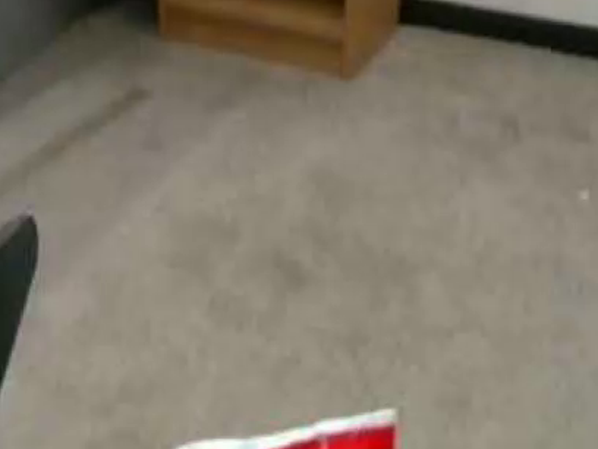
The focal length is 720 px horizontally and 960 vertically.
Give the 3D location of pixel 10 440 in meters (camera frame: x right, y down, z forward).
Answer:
(-0.243, 0.136, 0.611)

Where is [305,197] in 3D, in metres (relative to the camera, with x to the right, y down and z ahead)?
(0.007, -0.028, 0.949)

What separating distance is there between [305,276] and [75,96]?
55.4 centimetres

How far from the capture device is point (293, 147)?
1.052 m

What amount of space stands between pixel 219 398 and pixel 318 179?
375mm

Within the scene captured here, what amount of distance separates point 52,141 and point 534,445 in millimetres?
724

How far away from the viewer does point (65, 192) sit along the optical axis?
0.926m

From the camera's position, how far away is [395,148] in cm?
106.5

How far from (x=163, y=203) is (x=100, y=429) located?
0.332 meters

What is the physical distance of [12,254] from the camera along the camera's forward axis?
0.377 feet

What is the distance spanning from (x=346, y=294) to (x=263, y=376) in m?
0.145

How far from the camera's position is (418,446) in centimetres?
63.0

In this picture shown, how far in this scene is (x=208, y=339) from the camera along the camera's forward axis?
28.40 inches

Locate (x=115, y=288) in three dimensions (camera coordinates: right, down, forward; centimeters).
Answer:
(-20.0, 5.0, 78.0)

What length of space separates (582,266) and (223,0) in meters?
0.779

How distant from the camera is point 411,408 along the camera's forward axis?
26.22 inches

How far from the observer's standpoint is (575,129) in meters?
1.142

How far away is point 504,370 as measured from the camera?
70.9 cm
